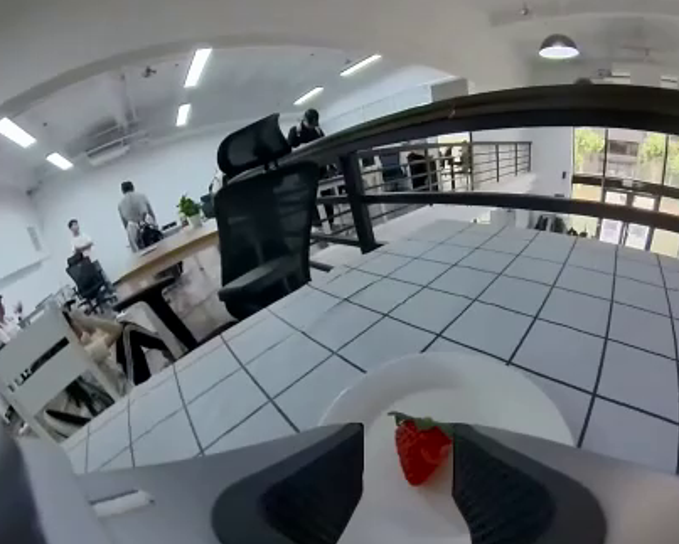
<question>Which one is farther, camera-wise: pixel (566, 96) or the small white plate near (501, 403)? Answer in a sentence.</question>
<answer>Pixel (566, 96) is more distant.</answer>
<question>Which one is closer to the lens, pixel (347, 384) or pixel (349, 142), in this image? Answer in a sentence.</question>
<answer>I'd say pixel (347, 384).</answer>
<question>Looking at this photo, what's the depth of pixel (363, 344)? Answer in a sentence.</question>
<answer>I'd say 23.0 cm.</answer>
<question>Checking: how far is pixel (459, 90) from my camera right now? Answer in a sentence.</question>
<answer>Its depth is about 397.4 cm.</answer>
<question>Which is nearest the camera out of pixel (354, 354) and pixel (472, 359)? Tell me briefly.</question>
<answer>Pixel (472, 359).</answer>
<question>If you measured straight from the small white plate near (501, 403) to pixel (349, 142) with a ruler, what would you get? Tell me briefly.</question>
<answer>About 82.3 cm.</answer>
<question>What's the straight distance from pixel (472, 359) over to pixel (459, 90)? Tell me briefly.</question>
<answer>Straight line: 560.6 cm.</answer>
